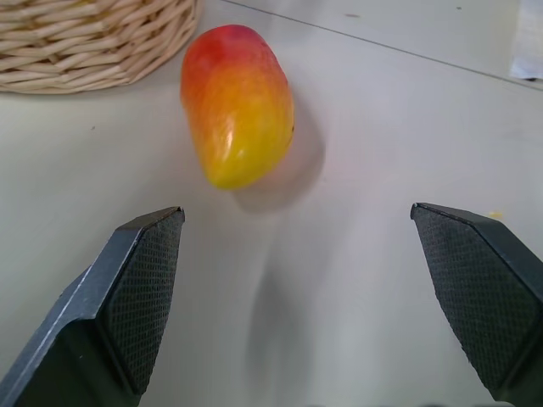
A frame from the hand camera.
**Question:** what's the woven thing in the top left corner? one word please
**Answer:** basket

**Question:** Please report the distance between the lens and pixel (337, 75). Report lengths in inches. Just the number.
**Answer:** 9.2

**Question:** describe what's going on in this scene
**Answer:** two dark gripper fingers with textured pads reach in from the bottom corners over a whitish surface. a red and yellow mango sits in front of them, with part of a wicker basket at the top left. there's also a bit of something pale at the top right edge.

**Question:** How much distance separates the camera from the mango @ (238, 104)? Report lengths in inches. Just the number.
**Answer:** 5.7

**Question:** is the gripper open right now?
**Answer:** yes, it's open

